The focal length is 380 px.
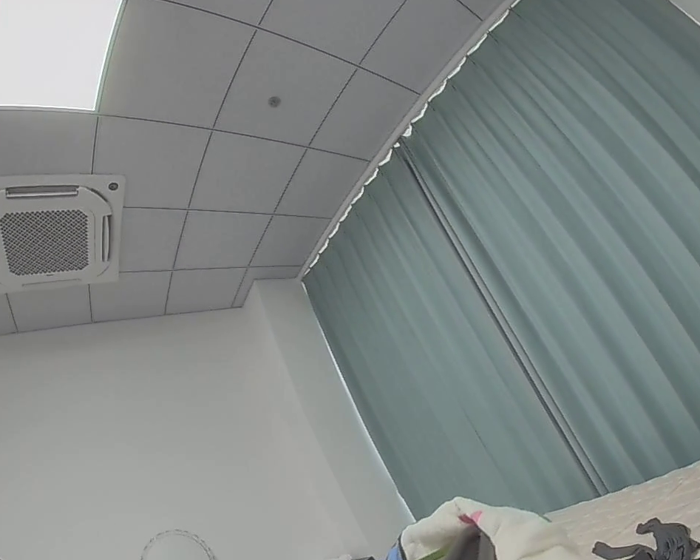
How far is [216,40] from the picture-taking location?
1704mm

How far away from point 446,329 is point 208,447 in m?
1.981

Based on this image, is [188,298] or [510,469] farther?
[188,298]

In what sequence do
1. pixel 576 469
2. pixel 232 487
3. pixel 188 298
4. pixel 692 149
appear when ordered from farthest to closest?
pixel 188 298, pixel 232 487, pixel 576 469, pixel 692 149

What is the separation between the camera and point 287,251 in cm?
329.6

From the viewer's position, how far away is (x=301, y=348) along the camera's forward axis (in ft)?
10.666

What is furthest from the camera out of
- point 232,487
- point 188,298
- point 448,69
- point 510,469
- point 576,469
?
point 188,298

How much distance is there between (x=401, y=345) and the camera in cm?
263.2

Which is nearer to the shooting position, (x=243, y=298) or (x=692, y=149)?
(x=692, y=149)

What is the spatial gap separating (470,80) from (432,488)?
2.730 meters

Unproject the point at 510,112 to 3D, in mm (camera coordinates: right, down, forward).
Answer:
(818, -947, 1906)

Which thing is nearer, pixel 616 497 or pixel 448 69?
pixel 616 497

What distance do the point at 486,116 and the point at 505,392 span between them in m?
1.596

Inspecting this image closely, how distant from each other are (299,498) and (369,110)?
2790 millimetres

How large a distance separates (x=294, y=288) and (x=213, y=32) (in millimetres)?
2281

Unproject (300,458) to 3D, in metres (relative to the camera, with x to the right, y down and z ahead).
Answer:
(-0.462, 1.399, 2.988)

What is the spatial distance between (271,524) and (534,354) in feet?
7.376

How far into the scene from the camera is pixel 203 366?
10.481 ft

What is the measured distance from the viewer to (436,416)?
2.388 meters

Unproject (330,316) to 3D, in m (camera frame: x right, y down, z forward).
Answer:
(-0.167, 0.309, 3.340)

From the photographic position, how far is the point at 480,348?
2085mm

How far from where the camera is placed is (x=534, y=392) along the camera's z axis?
1792 mm

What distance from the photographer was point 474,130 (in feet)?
6.910
